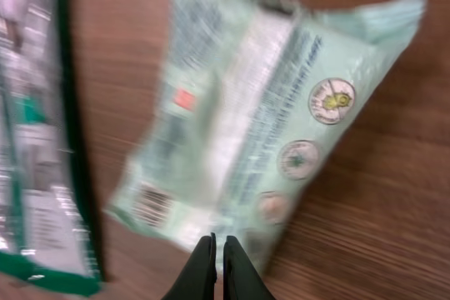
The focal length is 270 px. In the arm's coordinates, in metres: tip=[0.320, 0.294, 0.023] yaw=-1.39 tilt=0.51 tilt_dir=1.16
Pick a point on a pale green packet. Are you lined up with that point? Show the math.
Pale green packet: at (274, 74)
Going straight down, the gripper lands at: (246, 217)
Offset right in the image ≈ 0.011 m
Offset up in the image ≈ 0.062 m
Image right, in the arm's axes = (cos(yaw), sin(yaw)) = (cos(-1.39), sin(-1.39)) = (0.180, -0.984)
Image up, in the arm's axes = (-sin(yaw), cos(yaw)) = (0.984, 0.180)
Move = offset right × image right + offset up × image up = 0.011 × (0.180, -0.984) + 0.062 × (0.984, 0.180) = (0.063, 0.000) m
New position = tip + move = (0.320, 0.294) + (0.063, 0.000) = (0.383, 0.294) m
Length of the move = √(0.063² + 0.000²) = 0.063 m
Lined up (within 0.02 m)? 0.063 ≥ 0.02, so no
